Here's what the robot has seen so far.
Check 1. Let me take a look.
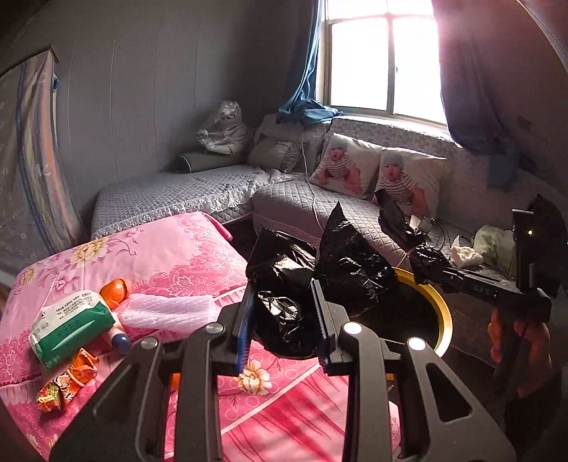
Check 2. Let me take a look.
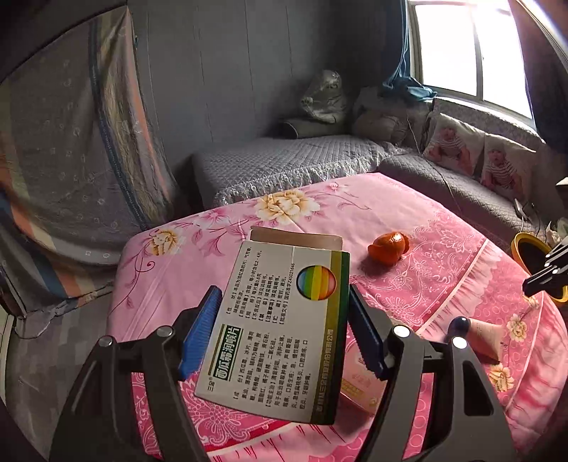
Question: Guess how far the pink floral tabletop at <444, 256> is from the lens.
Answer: 29.7 cm.

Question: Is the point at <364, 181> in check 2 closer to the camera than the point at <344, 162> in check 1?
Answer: Yes.

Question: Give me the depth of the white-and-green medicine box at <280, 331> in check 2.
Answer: 9.2 cm.

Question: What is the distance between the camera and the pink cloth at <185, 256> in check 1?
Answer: 42.3 cm.

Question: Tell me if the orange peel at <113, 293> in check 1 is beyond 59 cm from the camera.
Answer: No.

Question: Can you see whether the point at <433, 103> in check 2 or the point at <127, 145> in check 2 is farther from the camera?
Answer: The point at <433, 103> in check 2.

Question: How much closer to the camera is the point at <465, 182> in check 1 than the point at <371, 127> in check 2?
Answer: 63.9 cm.

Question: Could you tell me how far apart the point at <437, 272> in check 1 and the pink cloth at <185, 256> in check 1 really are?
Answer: 45.1 cm.

